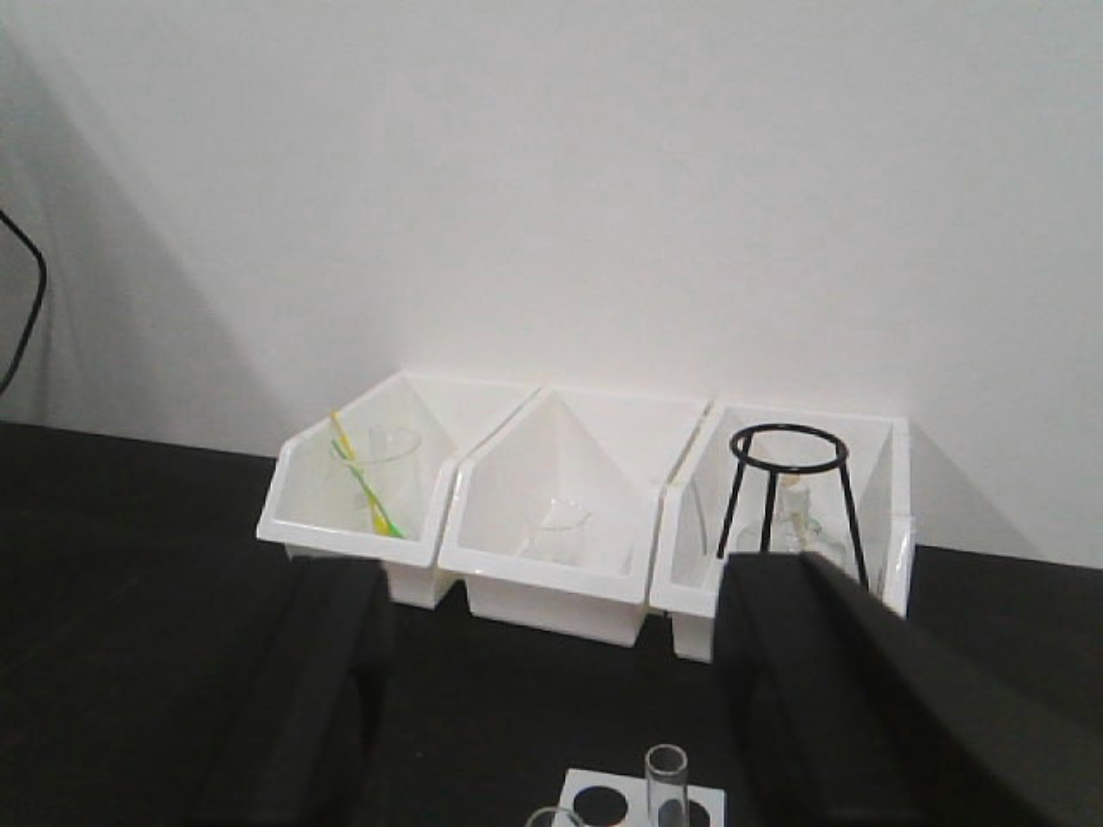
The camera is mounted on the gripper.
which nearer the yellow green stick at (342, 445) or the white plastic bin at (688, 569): The white plastic bin
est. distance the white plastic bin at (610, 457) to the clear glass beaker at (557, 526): 8.3 cm
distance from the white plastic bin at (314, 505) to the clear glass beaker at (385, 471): 6.4 cm
